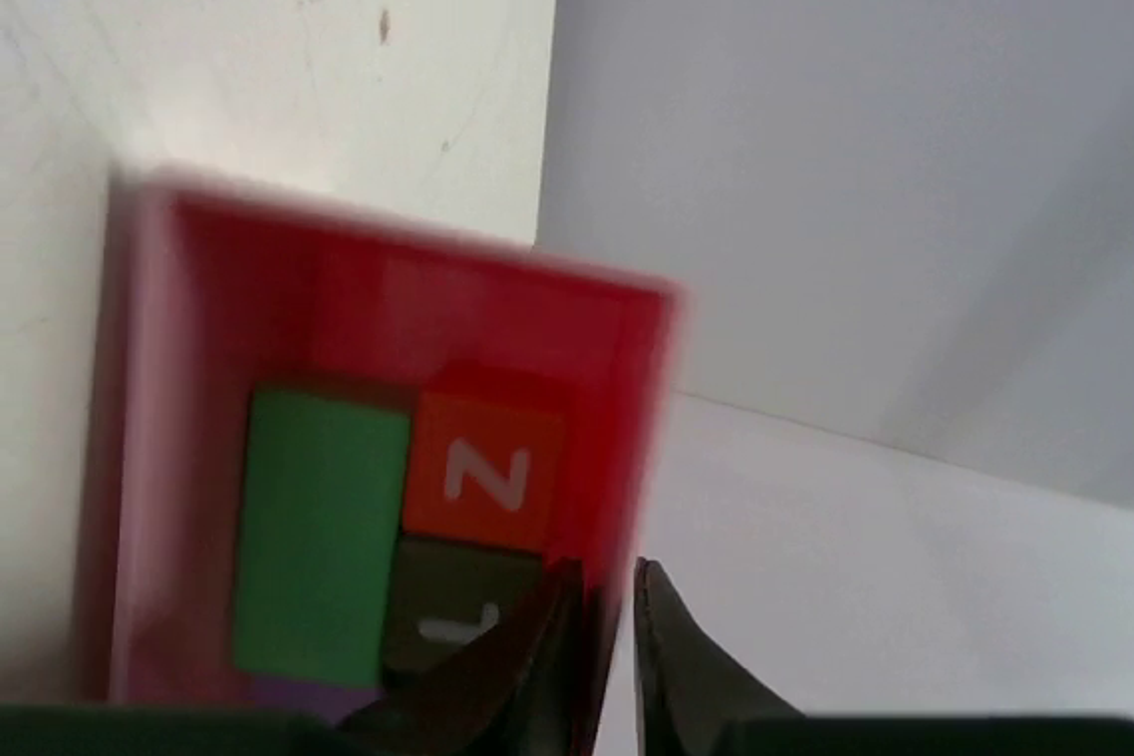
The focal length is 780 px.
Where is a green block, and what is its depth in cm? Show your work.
Pixel: (325, 467)
Edge pixels: (298, 677), (333, 400)
Apparent size = √((333 − 298)² + (677 − 400)²) = 279 px
True size ≈ 5.3 cm
Depth = focal length × true size ÷ apparent size = 780 × 5.3 ÷ 279 = 14.8 cm
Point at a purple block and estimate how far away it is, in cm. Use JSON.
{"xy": [268, 687], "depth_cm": 15.0}
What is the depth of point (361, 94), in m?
0.17
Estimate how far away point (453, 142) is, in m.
0.26
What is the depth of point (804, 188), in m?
0.49
